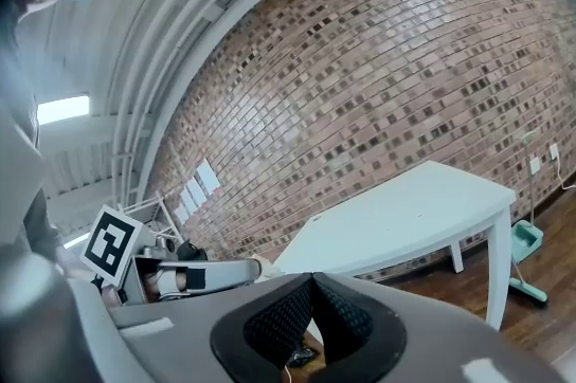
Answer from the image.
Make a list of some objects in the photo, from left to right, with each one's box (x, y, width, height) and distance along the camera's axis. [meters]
white paper sheet: [174, 204, 14, 20]; 1.699 m
white paper sheet: [196, 159, 24, 36]; 1.311 m

